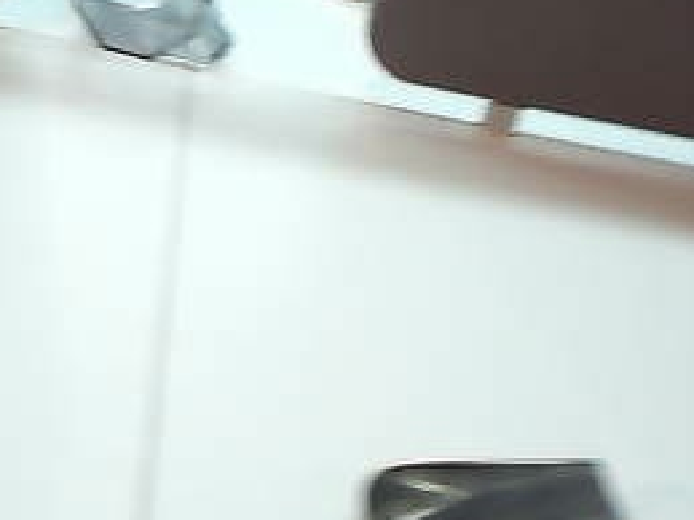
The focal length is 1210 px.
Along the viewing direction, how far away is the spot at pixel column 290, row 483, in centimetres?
Approximately 40.6 centimetres
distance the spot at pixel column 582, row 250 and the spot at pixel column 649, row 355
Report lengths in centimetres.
Approximately 9.3 centimetres
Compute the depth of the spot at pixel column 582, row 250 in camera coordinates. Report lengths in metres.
Approximately 0.634 metres
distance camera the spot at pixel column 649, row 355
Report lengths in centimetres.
Approximately 55.5 centimetres
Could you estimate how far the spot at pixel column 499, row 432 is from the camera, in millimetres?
Approximately 469 millimetres
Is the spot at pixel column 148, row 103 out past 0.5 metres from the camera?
Yes
